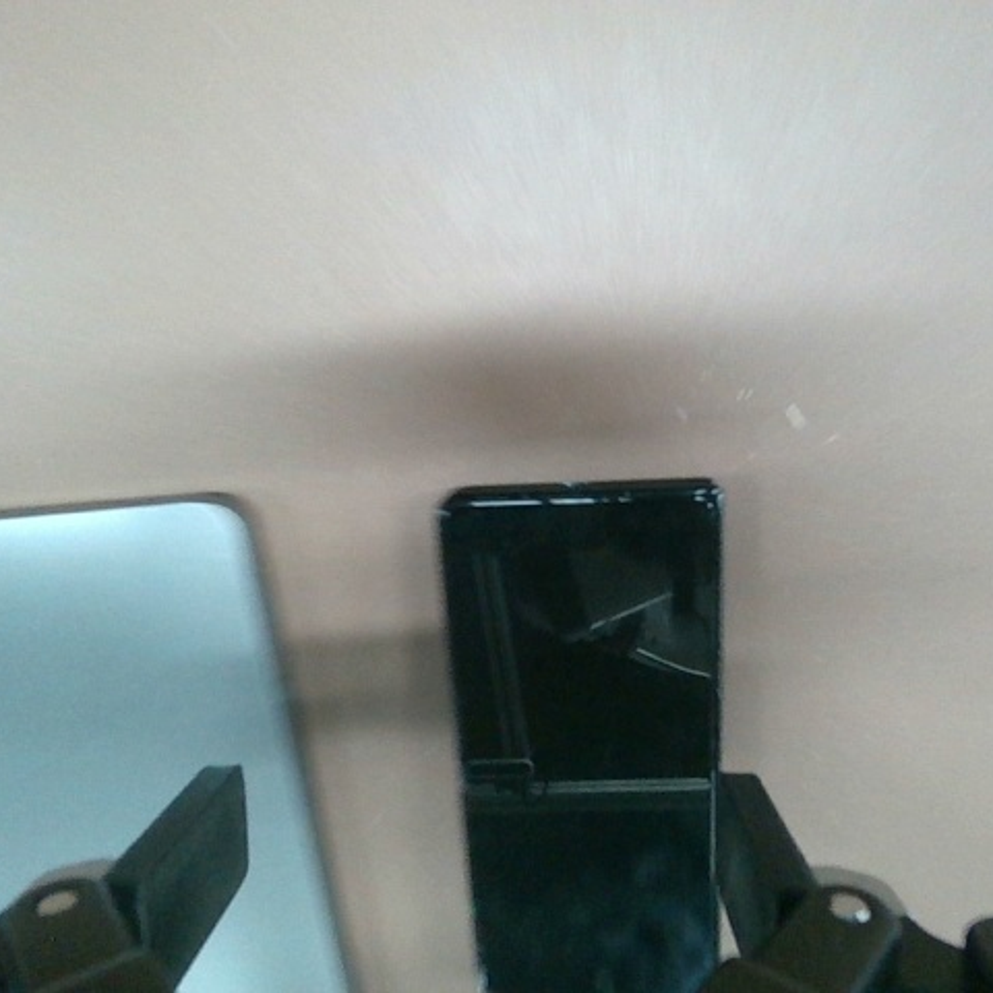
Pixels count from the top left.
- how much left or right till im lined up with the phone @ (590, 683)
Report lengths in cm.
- right: 2 cm
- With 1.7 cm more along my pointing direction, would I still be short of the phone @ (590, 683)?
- yes
